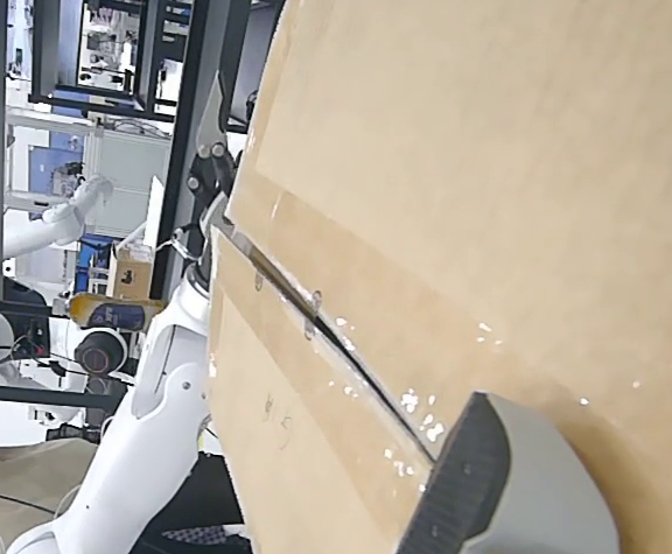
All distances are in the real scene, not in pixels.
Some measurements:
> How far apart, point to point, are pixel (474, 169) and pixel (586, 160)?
31mm
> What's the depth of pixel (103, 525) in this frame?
475mm
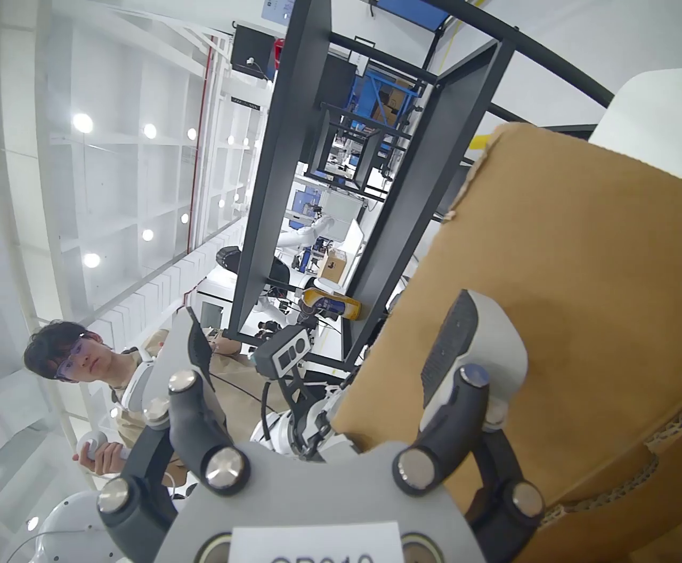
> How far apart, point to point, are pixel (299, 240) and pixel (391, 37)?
3322mm
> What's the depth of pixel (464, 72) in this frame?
513mm
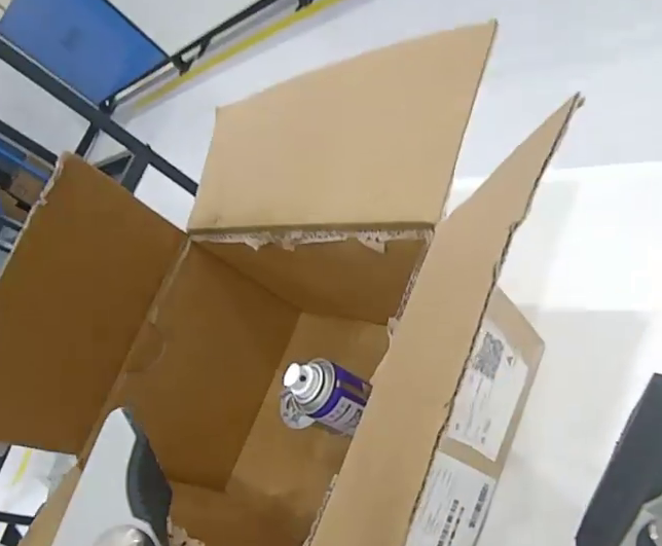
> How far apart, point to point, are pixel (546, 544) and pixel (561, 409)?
92mm
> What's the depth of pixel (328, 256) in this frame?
383mm
